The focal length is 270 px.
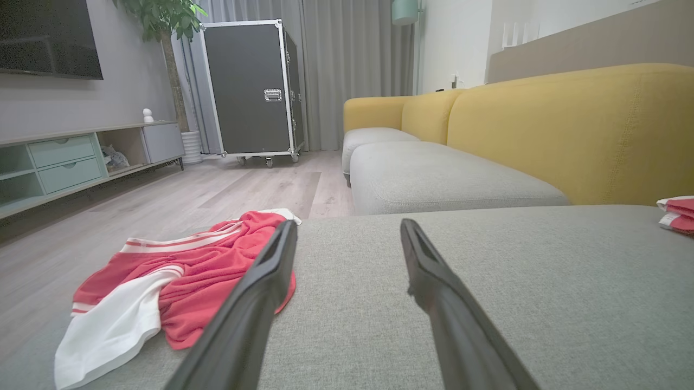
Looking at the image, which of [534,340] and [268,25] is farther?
[268,25]

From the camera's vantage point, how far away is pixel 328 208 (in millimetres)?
1596

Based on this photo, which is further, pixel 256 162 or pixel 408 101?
pixel 256 162

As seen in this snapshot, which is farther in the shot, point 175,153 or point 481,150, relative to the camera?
point 175,153

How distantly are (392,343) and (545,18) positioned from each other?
7.192ft

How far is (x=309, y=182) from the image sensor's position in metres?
2.173

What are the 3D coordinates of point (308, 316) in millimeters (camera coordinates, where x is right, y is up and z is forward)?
(-37, -107, 255)

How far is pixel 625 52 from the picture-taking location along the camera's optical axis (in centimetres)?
86.2

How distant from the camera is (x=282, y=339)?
23.3cm

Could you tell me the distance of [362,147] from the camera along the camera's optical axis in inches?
61.07

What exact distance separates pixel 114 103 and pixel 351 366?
310.2cm

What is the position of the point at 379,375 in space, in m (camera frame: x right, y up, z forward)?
(0.025, -0.130, 0.202)

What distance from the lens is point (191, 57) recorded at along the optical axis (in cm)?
328.4

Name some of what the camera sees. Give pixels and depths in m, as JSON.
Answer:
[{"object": "garment", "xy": [179, 281], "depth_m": 0.250}]

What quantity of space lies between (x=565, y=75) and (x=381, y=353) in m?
1.092

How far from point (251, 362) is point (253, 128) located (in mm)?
2776

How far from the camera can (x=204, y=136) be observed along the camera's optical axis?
359.7 centimetres

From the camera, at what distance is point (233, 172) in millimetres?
2582
